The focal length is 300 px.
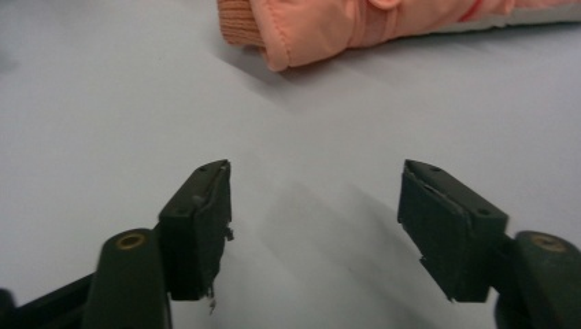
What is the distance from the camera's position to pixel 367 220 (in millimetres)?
125

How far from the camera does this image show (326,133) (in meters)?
0.146

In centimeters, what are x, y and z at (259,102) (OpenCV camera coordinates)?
(-1.6, -3.3, 15.8)

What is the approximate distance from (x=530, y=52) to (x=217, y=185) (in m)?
0.186

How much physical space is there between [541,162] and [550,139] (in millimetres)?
15

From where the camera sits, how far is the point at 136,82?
0.170m

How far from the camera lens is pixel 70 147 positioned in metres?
0.151

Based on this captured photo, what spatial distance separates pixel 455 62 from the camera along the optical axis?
164 mm

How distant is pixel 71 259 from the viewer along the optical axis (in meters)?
0.124

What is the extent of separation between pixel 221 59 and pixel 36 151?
0.353ft

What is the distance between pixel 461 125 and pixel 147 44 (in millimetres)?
185

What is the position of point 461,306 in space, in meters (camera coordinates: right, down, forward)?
(0.062, 0.052, 0.107)

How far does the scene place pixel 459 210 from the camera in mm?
69

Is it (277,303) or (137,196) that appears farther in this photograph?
(137,196)

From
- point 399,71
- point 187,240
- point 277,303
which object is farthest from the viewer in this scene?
point 399,71

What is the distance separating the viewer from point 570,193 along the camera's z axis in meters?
0.124

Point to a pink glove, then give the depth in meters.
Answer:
(343, 28), 0.150 meters

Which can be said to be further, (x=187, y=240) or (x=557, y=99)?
(x=557, y=99)
